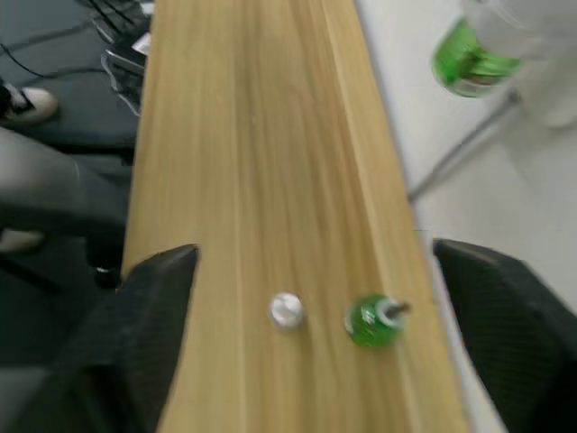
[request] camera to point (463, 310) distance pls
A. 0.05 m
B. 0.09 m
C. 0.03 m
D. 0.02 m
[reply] B
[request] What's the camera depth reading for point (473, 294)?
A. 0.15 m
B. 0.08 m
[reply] B
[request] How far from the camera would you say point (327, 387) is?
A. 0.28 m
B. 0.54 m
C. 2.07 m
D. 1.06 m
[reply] A
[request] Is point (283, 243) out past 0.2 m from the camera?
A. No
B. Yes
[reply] B
